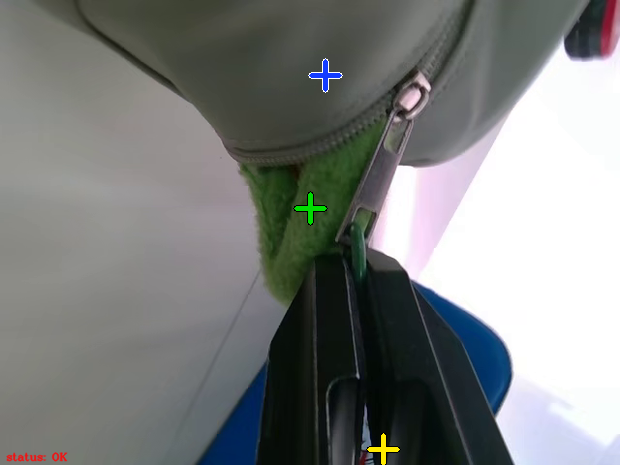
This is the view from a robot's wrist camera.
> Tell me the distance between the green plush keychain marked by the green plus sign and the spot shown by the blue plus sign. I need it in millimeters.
Around 29 millimeters.
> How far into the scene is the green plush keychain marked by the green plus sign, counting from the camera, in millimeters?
Around 87 millimeters.
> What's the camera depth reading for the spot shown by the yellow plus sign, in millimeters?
Around 62 millimeters.
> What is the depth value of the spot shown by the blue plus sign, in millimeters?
Around 77 millimeters.
